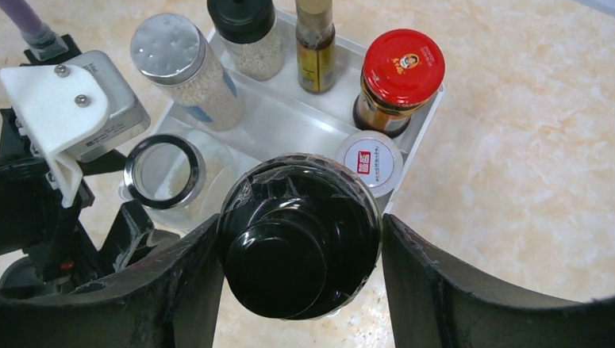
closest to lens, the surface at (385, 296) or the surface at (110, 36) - The surface at (385, 296).
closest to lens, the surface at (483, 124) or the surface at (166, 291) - The surface at (166, 291).
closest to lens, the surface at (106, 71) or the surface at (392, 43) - The surface at (106, 71).
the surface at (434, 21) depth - 43.1 centimeters.
